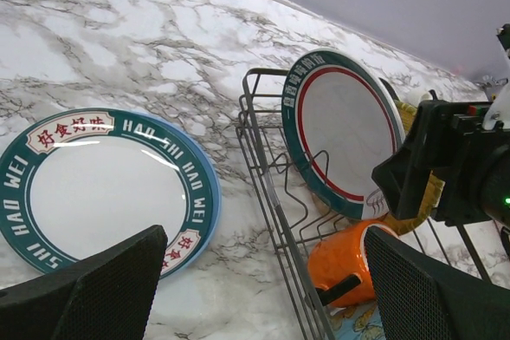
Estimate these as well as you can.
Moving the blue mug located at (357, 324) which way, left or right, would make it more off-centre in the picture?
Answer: right
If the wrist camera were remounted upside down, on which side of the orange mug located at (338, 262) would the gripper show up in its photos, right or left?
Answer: right
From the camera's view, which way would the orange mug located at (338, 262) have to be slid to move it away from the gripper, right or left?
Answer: right
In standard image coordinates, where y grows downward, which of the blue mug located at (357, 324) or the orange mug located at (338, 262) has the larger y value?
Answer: the blue mug
